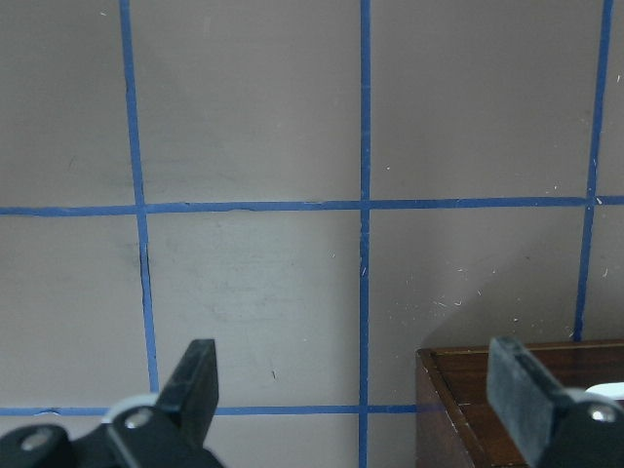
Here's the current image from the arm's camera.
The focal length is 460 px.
the spot at (394, 274) observed depth (millimetres) = 496
the spot at (403, 53) camera range (millimetres) = 458
est. distance the spot at (499, 175) to the spot at (394, 274) (millimetres) = 152
